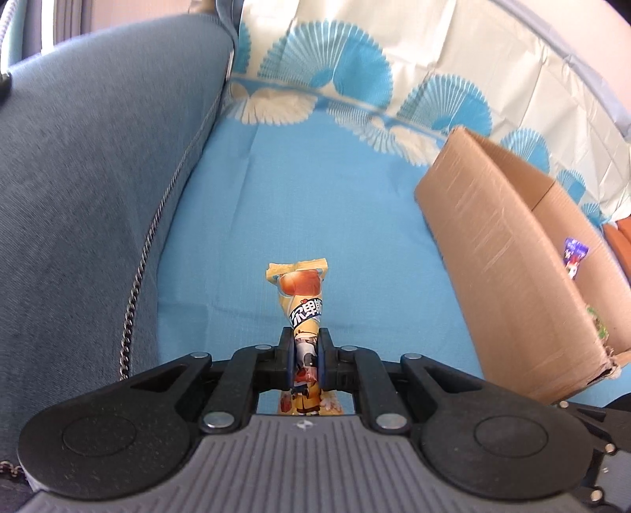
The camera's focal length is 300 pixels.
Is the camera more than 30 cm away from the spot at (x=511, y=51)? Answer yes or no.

yes

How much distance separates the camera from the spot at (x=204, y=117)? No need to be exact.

33 cm

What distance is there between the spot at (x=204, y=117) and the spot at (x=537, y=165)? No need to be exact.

87 cm

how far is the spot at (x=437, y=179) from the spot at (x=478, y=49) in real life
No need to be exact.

43 cm

